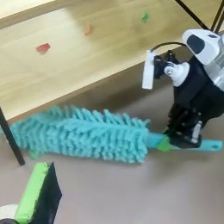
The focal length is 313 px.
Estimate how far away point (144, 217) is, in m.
0.528
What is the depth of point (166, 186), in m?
0.569
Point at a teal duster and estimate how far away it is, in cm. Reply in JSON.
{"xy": [86, 134], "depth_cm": 53.5}
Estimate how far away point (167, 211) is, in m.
0.540
